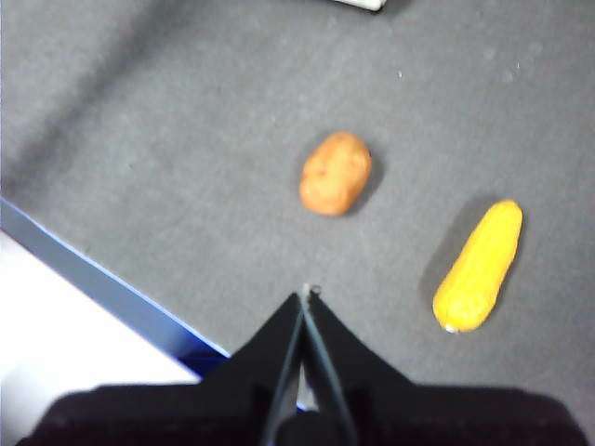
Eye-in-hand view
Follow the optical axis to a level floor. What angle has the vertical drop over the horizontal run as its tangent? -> 65°
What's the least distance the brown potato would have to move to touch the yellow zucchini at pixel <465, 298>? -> 11 centimeters
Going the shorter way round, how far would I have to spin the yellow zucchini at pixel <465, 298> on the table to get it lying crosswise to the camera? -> 54°
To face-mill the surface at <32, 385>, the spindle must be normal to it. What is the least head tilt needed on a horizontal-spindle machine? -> 87°
